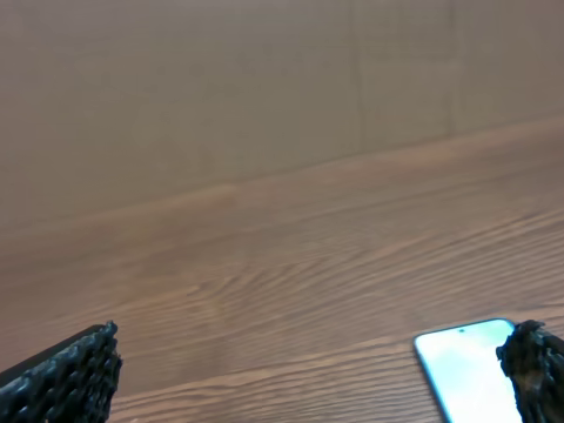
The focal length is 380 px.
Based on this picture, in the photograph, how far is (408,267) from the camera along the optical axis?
0.36 m

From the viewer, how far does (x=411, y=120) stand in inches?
23.90

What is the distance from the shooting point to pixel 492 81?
1.927ft

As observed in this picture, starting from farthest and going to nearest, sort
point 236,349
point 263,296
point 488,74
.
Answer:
point 488,74 > point 263,296 > point 236,349

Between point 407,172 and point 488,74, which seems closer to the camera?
point 407,172

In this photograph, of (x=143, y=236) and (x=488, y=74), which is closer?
(x=143, y=236)

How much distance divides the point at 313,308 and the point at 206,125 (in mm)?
359

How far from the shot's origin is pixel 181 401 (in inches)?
11.34

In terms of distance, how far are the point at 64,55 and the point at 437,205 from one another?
0.53 meters

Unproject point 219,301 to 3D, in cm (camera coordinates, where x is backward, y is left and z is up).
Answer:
(-37.7, 6.1, -8.8)

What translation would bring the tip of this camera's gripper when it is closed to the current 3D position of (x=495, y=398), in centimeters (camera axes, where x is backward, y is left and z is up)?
(-13.9, -13.2, -8.6)

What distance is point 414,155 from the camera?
0.58m

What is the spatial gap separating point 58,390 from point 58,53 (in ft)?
1.93

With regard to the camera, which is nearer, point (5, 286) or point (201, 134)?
point (5, 286)

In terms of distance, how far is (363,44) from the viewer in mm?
552

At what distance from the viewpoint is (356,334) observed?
0.31 metres

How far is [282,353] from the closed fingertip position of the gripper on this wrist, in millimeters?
226

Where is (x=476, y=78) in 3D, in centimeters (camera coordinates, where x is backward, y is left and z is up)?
(-58.3, -30.6, 21.0)

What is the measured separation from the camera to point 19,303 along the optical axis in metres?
0.45

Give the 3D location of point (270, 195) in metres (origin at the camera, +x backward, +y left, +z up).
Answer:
(-0.556, 0.015, 0.023)

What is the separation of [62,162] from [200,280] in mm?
346

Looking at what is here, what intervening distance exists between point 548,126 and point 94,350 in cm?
68.9

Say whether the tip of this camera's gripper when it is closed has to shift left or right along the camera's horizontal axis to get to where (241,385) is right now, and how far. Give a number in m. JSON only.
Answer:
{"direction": "left", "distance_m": 0.034}

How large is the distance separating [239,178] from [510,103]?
18.17 inches

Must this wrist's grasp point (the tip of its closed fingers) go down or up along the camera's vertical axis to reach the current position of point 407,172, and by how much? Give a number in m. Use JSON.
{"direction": "up", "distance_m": 0.090}

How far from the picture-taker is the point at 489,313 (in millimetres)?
296

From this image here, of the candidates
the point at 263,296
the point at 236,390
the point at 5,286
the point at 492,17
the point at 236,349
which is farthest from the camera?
the point at 492,17
